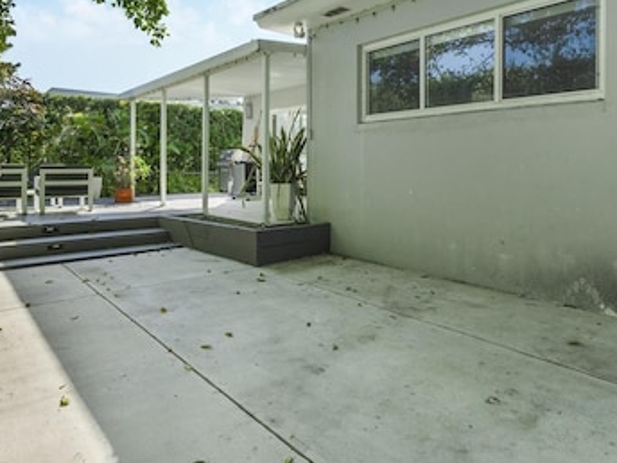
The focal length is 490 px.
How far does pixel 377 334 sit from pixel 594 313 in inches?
76.9

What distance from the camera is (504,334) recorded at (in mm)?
3628

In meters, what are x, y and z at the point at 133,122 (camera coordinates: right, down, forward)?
(-3.69, -2.38, 10.52)

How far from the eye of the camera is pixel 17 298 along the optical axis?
4893 millimetres

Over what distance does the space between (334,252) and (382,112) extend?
6.70ft

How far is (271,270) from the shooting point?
19.7ft

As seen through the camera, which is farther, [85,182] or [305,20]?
[85,182]

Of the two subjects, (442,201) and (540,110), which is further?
(442,201)

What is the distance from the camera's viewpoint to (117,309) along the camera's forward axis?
452cm

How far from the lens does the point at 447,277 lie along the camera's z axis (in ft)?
17.4

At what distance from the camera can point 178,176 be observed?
42.5 ft

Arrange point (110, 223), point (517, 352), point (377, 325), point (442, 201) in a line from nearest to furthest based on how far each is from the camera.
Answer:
point (517, 352) < point (377, 325) < point (442, 201) < point (110, 223)

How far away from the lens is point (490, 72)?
468 centimetres

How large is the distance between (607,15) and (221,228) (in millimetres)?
5070

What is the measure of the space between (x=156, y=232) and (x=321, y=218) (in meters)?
2.64

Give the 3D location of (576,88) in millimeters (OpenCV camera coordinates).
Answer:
(2384, -1267, 4012)

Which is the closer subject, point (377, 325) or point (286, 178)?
point (377, 325)

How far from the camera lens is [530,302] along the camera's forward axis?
4.43 meters

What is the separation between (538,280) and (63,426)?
12.6ft

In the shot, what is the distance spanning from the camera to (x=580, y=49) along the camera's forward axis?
12.9 feet

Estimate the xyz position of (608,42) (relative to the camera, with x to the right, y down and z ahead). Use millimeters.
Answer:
(2510, -1578, 3706)

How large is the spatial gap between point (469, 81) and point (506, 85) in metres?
0.46

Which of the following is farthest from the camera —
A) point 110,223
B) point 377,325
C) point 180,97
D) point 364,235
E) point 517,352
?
point 180,97
